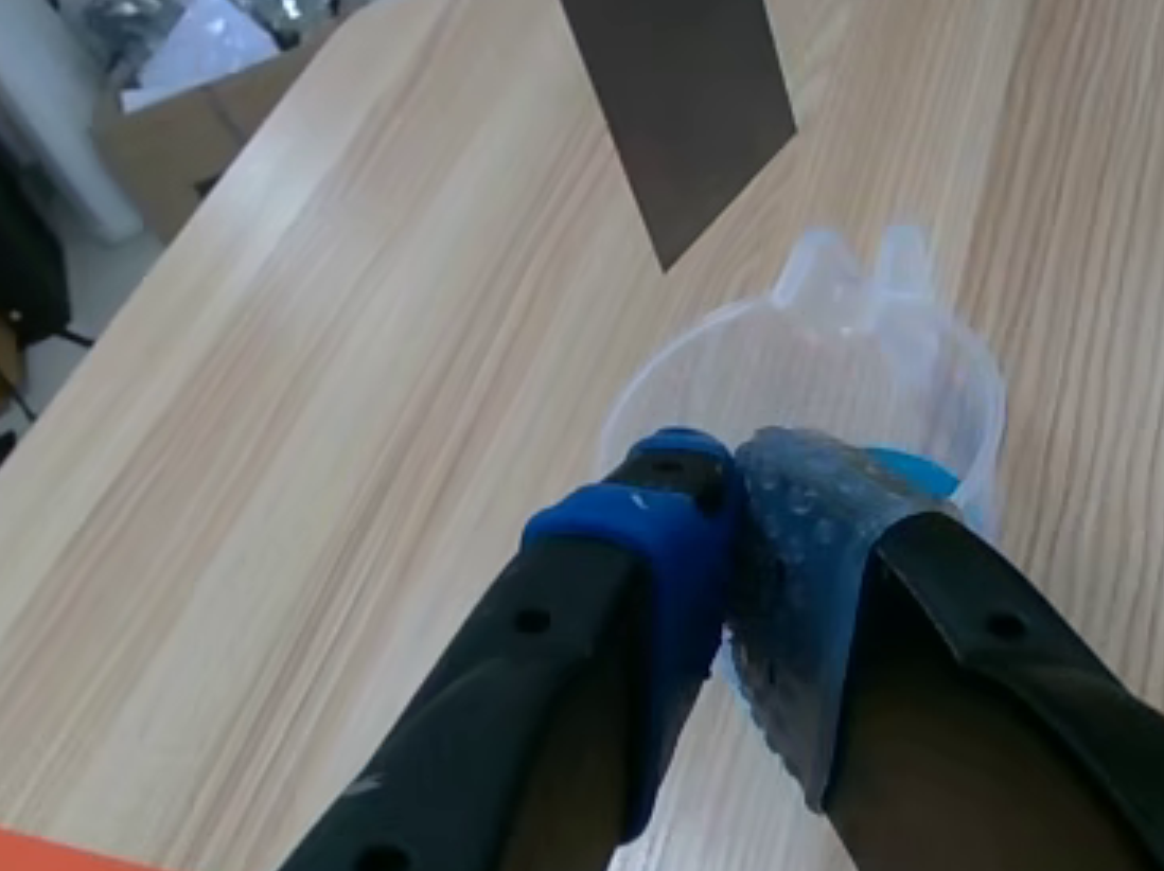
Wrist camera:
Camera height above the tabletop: 29 centimetres
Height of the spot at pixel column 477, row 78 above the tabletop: 0 centimetres
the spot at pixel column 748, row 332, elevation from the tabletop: 8 centimetres
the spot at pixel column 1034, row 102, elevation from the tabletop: 0 centimetres
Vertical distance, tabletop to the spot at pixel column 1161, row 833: 22 centimetres
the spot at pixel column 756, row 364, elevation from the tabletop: 7 centimetres
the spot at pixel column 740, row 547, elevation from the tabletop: 19 centimetres
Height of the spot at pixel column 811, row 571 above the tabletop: 20 centimetres
